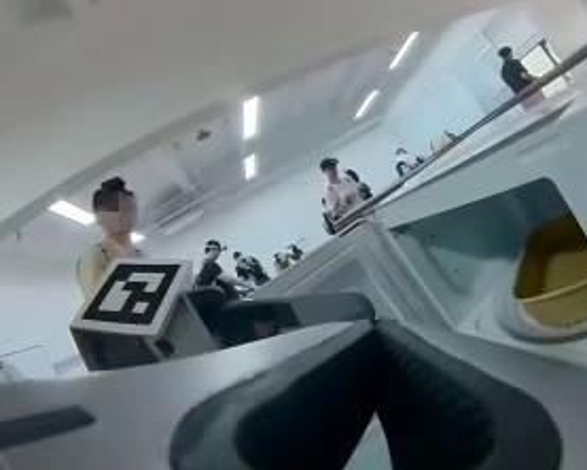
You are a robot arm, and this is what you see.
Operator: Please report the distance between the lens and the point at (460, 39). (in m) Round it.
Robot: 4.01 metres from the camera.
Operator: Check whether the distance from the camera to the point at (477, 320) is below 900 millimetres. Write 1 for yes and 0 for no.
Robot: 1
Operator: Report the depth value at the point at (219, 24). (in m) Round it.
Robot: 2.15 metres, roughly.
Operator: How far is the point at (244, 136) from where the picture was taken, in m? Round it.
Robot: Roughly 4.53 metres.
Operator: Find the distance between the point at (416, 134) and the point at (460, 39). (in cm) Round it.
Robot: The distance is about 182 centimetres.
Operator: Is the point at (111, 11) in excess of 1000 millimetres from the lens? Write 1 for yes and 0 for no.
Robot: 1
